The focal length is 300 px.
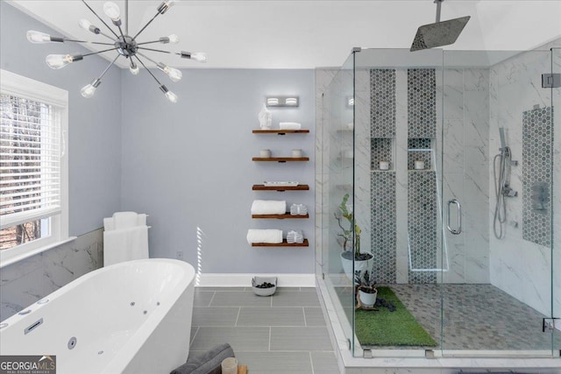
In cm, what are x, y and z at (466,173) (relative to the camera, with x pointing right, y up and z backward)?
(139, 10, -225)

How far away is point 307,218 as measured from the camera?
3.55 meters

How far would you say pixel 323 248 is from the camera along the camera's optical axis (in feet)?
11.9

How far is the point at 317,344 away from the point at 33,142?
2868 mm

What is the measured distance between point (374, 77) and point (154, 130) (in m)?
2.58

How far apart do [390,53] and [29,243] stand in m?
3.23

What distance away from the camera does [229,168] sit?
365 cm

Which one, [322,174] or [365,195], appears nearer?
[365,195]

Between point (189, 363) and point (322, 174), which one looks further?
point (322, 174)

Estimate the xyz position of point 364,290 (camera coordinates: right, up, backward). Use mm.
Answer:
(694, -857, -2502)

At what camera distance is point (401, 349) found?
2111 millimetres

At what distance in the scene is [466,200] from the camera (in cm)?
224

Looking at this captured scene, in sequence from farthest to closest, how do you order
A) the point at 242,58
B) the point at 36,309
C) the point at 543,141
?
the point at 242,58 > the point at 543,141 > the point at 36,309

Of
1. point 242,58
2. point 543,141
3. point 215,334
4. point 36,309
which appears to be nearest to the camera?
point 36,309

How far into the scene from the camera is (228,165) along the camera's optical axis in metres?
3.65

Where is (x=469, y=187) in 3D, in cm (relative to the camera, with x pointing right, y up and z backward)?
(141, -1, -225)

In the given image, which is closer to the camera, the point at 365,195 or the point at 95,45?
the point at 365,195

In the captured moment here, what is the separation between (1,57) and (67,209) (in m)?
1.34

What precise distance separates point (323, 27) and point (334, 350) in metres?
3.01

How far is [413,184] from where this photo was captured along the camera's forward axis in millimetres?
2641

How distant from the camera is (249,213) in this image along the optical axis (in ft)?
12.1

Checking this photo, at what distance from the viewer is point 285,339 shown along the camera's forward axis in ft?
8.41

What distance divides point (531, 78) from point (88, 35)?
12.5ft
